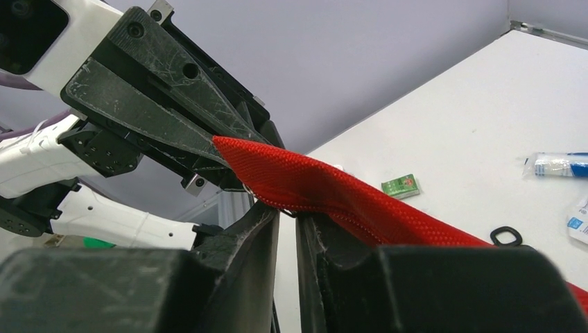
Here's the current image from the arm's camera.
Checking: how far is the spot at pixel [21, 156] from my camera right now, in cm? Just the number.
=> 32.0
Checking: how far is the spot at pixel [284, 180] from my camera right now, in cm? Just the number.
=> 10.5
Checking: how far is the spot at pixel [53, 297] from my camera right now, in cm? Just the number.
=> 3.1
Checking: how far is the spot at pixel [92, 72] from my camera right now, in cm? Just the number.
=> 14.3
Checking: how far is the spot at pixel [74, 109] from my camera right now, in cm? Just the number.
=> 15.5
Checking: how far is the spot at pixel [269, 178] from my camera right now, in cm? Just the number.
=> 10.6
